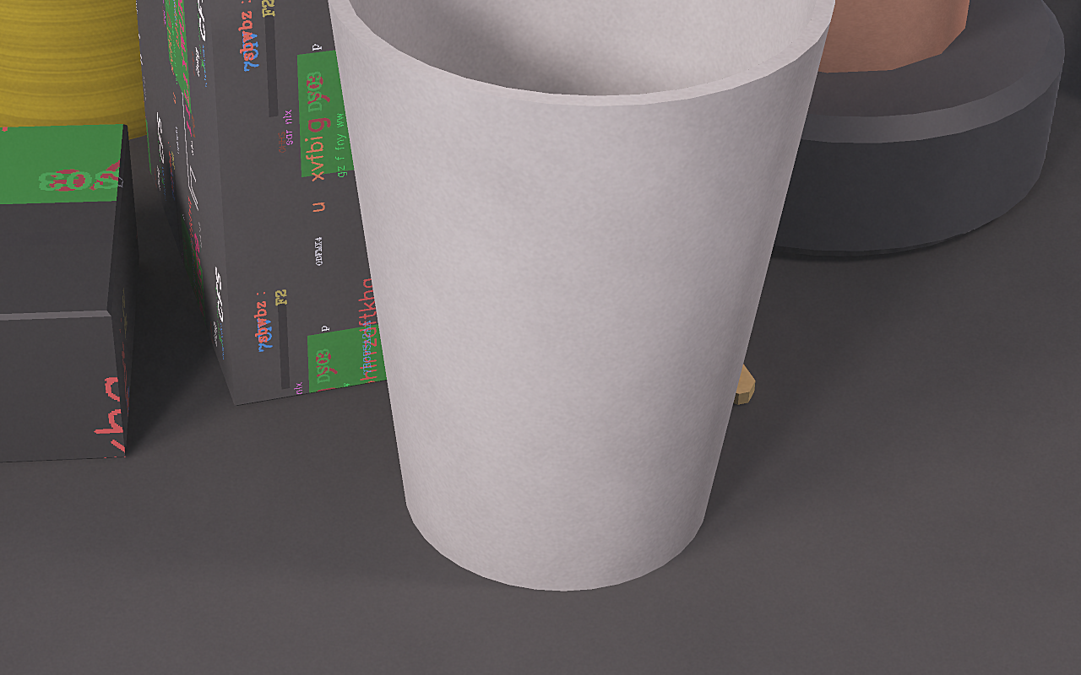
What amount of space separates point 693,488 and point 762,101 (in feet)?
0.279

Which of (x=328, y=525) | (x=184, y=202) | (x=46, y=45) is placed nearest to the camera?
(x=328, y=525)

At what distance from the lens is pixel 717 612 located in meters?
0.386

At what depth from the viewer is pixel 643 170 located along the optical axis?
1.074 ft

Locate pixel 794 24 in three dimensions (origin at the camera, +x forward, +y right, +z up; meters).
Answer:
(0.362, 0.042, 0.052)

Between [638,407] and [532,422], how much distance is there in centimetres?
1.8

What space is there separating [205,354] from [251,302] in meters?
0.032

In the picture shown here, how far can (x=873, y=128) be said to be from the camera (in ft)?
1.507

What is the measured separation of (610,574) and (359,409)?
0.069 metres

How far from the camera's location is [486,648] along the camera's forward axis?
37.7 cm

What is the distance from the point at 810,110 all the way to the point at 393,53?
0.154 metres

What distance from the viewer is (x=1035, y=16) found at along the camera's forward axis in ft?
1.639

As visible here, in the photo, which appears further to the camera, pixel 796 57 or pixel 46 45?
pixel 46 45

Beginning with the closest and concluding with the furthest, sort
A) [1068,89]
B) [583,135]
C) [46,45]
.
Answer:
[583,135] < [46,45] < [1068,89]

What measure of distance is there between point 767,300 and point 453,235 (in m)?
0.139

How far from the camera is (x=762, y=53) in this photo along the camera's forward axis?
0.375 meters

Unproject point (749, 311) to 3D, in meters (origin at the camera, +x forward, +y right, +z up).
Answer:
(0.369, 0.035, 0.004)

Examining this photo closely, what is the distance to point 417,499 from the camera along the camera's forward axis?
39.4 cm

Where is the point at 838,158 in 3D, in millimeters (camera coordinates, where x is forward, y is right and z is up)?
(461, 62, 38)

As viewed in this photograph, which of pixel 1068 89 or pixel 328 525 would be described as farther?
pixel 1068 89

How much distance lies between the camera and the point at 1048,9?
1.661 ft

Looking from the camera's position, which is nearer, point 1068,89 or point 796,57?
point 796,57

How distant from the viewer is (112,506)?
1.326ft
